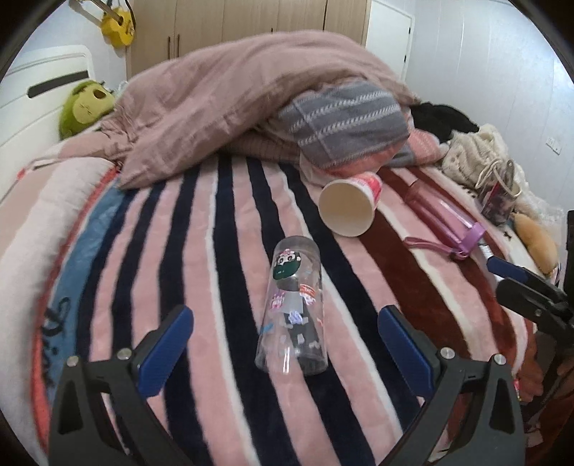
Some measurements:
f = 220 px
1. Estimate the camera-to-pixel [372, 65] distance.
47.8 cm.
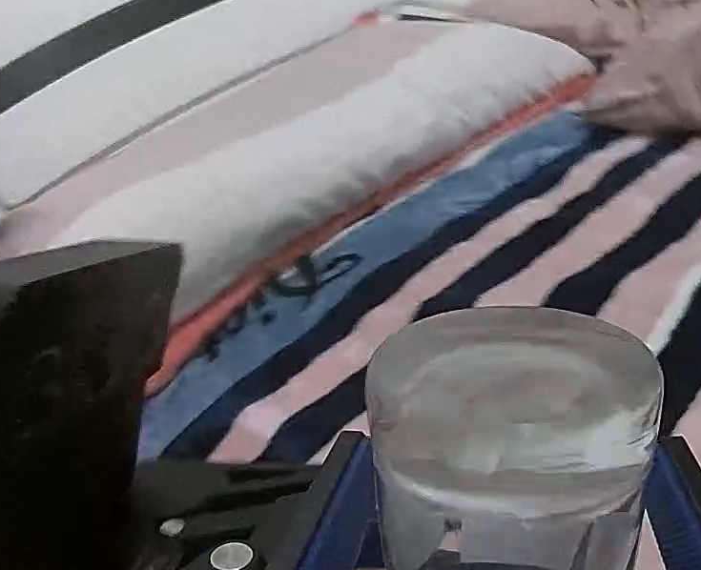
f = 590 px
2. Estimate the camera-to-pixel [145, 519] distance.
16.3 cm.
